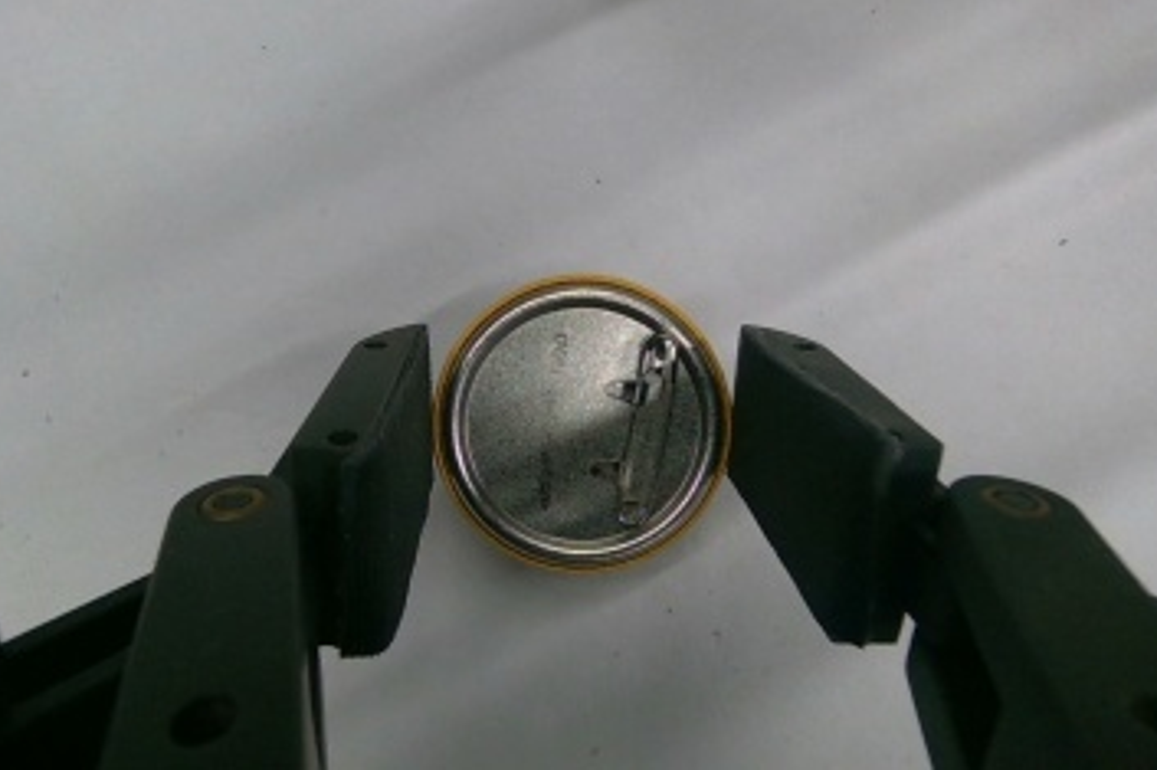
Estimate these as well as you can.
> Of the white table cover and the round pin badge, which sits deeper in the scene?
Looks like the white table cover.
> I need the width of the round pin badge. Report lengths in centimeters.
Maybe 4.2 centimetres.
